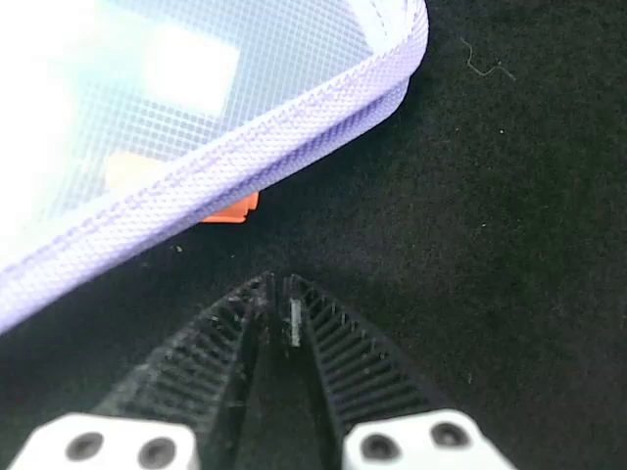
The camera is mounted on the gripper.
Which sits closer to the camera, pixel (29, 164) or pixel (530, 116), in this frame? Pixel (29, 164).
Which sits closer to the camera, pixel (501, 150) or pixel (362, 76), in this frame? Pixel (362, 76).
Estimate the camera's range to pixel (333, 74). I need it in cm. 15.2 cm.
Estimate the distance between the camera and pixel (182, 283). I need it in cm. 14.1 cm.
Give the depth of pixel (560, 196) relative to the camera. I need it in cm. 16.0 cm.
how far away is pixel (530, 116) from pixel (182, 283)
I need it in cm. 13.4 cm.
How far are pixel (333, 74) and pixel (501, 150) from each other? I need it in cm. 6.5 cm.
